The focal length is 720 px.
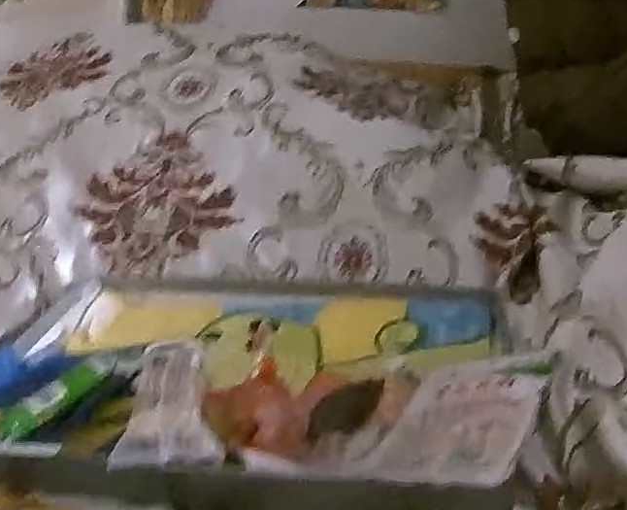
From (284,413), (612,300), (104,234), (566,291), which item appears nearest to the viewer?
(284,413)

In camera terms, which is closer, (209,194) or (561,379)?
(561,379)

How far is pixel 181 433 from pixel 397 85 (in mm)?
722

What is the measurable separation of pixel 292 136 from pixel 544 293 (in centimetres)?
31.0

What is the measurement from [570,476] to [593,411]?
4.5cm

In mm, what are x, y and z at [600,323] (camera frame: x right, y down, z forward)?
(201, 43, 475)

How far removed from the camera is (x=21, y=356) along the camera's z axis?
0.50 m

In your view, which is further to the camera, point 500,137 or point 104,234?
point 500,137

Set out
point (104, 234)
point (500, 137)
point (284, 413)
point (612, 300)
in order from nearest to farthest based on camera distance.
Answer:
point (284, 413), point (612, 300), point (104, 234), point (500, 137)

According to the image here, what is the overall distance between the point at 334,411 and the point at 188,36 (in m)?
0.65

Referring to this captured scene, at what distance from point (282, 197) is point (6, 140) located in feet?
1.06

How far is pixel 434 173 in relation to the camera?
2.394 feet

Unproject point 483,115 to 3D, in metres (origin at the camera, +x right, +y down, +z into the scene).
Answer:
(0.229, -0.192, 0.947)

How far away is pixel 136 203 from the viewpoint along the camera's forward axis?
27.24 inches

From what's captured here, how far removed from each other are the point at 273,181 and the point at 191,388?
0.34 metres

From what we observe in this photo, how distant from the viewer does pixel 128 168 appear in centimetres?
72.1

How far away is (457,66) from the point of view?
42.98 inches

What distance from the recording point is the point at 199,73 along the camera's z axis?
32.45 inches

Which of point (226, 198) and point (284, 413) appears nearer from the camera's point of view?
point (284, 413)

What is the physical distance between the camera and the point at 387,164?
2.367ft

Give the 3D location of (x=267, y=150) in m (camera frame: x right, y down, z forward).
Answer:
(-0.047, -0.109, 0.741)

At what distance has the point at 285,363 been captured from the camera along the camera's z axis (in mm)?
531

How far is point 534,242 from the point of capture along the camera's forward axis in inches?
26.74
